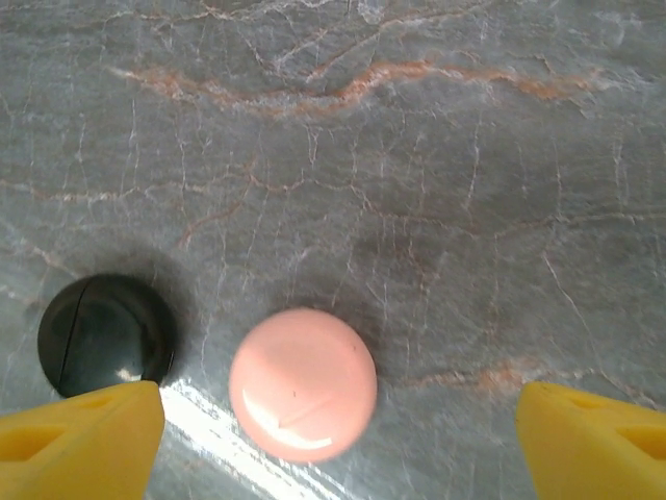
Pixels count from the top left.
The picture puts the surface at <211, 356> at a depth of 6.0 inches.
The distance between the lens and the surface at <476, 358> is 5.5 inches.
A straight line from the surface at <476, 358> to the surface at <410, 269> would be 1.5 inches long.
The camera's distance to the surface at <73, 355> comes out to 5.5 inches.
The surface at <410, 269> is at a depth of 5.6 inches.
